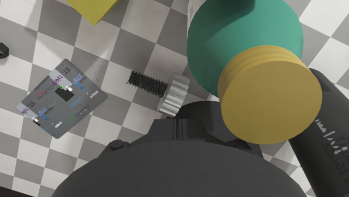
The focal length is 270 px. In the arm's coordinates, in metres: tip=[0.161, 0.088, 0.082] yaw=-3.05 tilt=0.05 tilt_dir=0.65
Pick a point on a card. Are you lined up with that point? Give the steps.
Card: at (61, 99)
Spot straight below the gripper: (183, 37)
Offset right in the image: about -0.122 m
Offset up in the image: about -0.063 m
Image right, in the arm's axes = (cos(yaw), sin(yaw)) = (cos(-3.05), sin(-3.05)) = (-0.996, -0.091)
Image up, in the arm's axes = (-sin(yaw), cos(yaw)) = (0.091, -0.996)
Move = offset right * image right + offset up * image up = -0.122 * (-0.996, -0.091) + (-0.063) * (0.091, -0.996) = (0.116, 0.074) m
New position = tip + move = (0.161, 0.088) + (0.116, 0.074) = (0.277, 0.162) m
Length of the move = sqrt(0.116^2 + 0.074^2) = 0.138 m
Lined up (within 0.02 m)? 0.138 >= 0.02, so no
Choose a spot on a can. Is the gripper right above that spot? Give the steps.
Can: at (326, 143)
Spot straight below the gripper: (183, 37)
Offset right in the image: about 0.087 m
Offset up in the image: about -0.034 m
Image right, in the arm's axes = (cos(yaw), sin(yaw)) = (cos(-3.05), sin(-3.05)) = (-0.996, -0.091)
Image up, in the arm's axes = (-sin(yaw), cos(yaw)) = (0.091, -0.996)
Move = offset right * image right + offset up * image up = 0.087 * (-0.996, -0.091) + (-0.034) * (0.091, -0.996) = (-0.090, 0.026) m
New position = tip + move = (0.161, 0.088) + (-0.090, 0.026) = (0.071, 0.114) m
Length of the move = sqrt((-0.090)^2 + 0.026^2) = 0.094 m
Lined up (within 0.02 m)? 0.094 >= 0.02, so no
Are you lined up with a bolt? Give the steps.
Bolt: at (165, 91)
Spot straight below the gripper: (183, 37)
Offset right in the image: about -0.016 m
Offset up in the image: about -0.039 m
Image right, in the arm's axes = (cos(yaw), sin(yaw)) = (cos(-3.05), sin(-3.05)) = (-0.996, -0.091)
Image up, in the arm's axes = (-sin(yaw), cos(yaw)) = (0.091, -0.996)
Move = offset right * image right + offset up * image up = -0.016 * (-0.996, -0.091) + (-0.039) * (0.091, -0.996) = (0.012, 0.040) m
New position = tip + move = (0.161, 0.088) + (0.012, 0.040) = (0.173, 0.128) m
Length of the move = sqrt(0.012^2 + 0.040^2) = 0.042 m
Lined up (within 0.02 m)? 0.042 >= 0.02, so no
